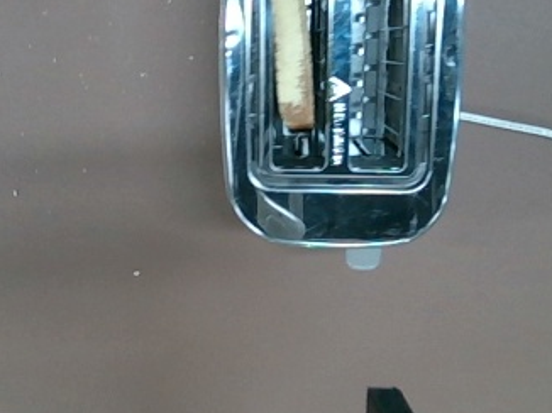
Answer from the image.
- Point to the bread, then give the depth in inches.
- (297, 65), 15.6 inches
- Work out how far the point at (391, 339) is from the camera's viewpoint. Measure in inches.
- 26.2 inches
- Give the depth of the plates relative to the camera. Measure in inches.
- I don't see the plates anywhere in the frame.
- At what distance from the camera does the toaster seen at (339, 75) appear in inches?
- 16.8 inches
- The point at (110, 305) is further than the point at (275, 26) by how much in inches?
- 9.6 inches
